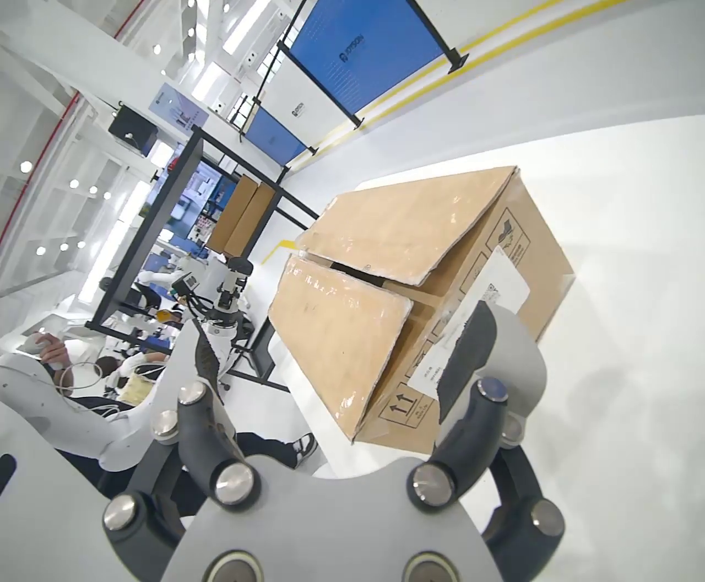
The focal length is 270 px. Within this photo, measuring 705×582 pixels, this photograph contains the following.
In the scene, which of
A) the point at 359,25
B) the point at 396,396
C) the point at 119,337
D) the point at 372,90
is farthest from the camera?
the point at 372,90

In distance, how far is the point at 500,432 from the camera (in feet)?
0.229

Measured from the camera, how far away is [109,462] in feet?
1.551

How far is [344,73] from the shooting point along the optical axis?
258.1cm

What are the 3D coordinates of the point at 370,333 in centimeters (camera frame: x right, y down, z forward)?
(1.9, 3.9, 23.2)

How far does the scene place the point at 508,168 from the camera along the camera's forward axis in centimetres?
20.7

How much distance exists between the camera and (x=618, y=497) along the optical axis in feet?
0.609

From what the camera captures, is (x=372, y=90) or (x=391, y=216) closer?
(x=391, y=216)

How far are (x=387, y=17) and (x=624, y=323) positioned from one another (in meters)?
2.679

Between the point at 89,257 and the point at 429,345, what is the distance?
610.6 cm

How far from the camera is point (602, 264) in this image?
26.1cm

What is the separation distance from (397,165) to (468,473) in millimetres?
2317

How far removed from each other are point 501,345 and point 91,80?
425.3 cm

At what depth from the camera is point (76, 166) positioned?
393.4cm

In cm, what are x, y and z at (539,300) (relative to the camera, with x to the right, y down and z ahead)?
(19.1, 1.2, 26.2)

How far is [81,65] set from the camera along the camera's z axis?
2.382m

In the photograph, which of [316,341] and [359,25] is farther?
[359,25]

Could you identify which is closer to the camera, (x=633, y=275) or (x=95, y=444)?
(x=633, y=275)

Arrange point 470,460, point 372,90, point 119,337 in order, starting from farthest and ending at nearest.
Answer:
point 372,90 > point 119,337 > point 470,460

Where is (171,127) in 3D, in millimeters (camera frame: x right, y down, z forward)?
(-2000, -1816, 2853)

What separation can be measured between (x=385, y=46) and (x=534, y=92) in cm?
144.9

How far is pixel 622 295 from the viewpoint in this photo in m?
0.238

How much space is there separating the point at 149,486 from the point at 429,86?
2951 millimetres
